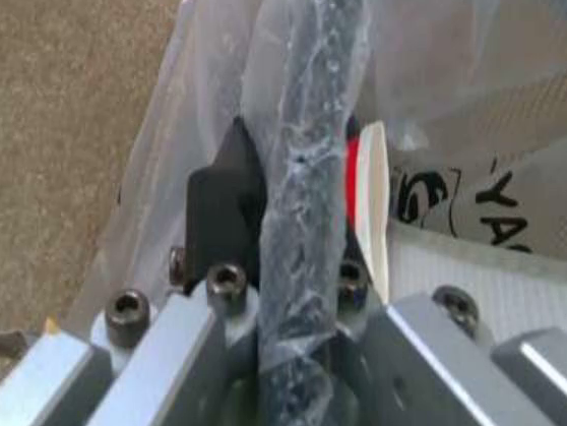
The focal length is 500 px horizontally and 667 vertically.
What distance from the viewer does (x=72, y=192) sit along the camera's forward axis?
1.100ft

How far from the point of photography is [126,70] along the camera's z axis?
37.3 centimetres

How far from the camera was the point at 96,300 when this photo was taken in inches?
12.92

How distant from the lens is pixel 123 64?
0.373 meters

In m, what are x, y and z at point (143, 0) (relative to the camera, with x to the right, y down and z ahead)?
(-0.116, -0.133, 0.393)

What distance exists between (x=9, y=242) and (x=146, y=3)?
18.3 centimetres

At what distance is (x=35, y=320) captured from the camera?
308 millimetres

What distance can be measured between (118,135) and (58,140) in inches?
1.73

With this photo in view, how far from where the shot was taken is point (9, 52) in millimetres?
335

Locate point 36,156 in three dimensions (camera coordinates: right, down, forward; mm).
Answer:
(-175, -30, 329)

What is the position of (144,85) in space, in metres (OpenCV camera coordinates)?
(-0.110, -0.075, 0.377)

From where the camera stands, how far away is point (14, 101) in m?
0.330

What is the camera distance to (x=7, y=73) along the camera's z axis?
33.1 cm

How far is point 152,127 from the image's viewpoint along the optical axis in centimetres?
37.1

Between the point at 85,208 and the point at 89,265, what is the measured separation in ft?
0.102
